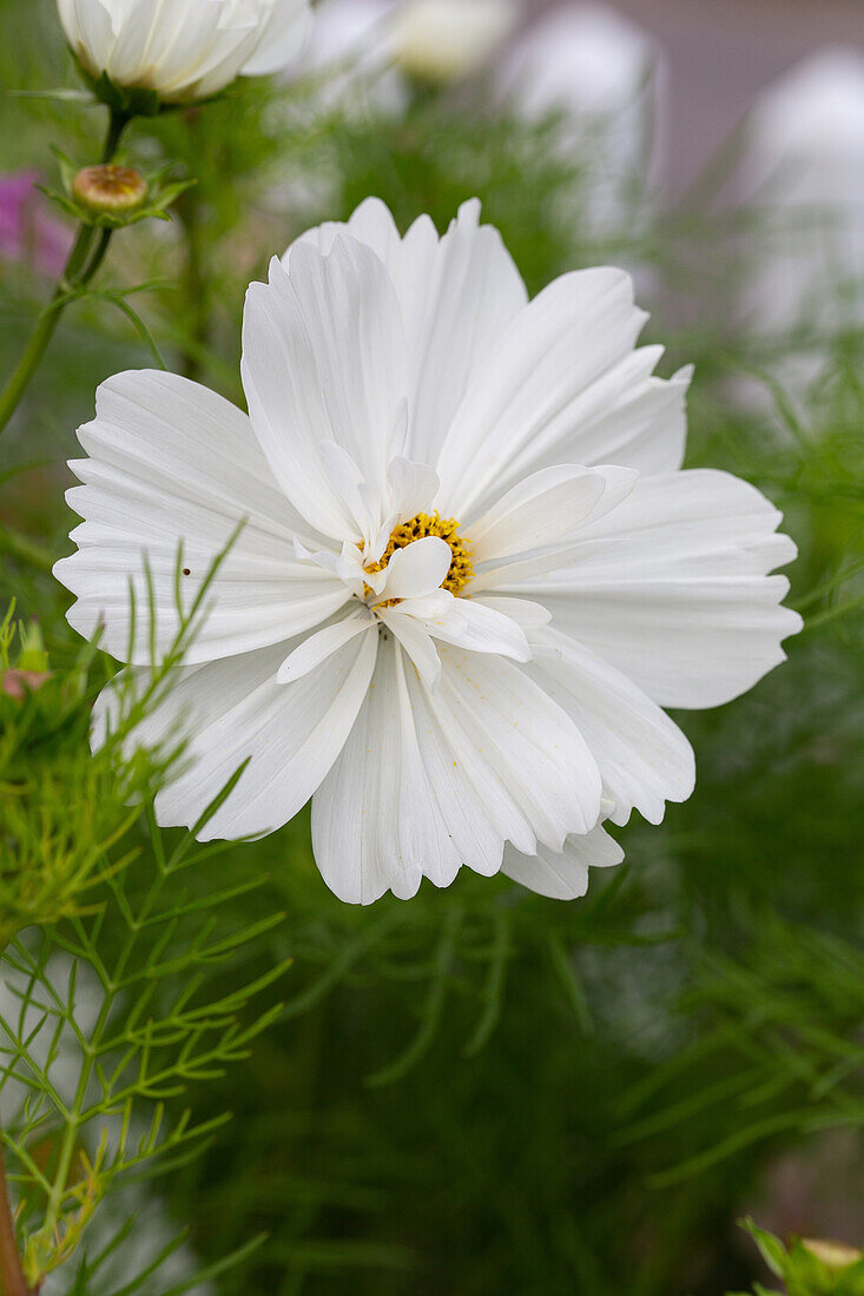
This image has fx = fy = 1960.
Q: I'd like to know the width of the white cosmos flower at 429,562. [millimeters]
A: about 76 mm
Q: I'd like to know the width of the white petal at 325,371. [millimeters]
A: about 18 mm
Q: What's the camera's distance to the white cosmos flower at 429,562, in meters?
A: about 0.205 m
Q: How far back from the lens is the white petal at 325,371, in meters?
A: about 0.215 m
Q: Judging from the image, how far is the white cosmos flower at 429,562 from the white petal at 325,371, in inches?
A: about 1.0 in
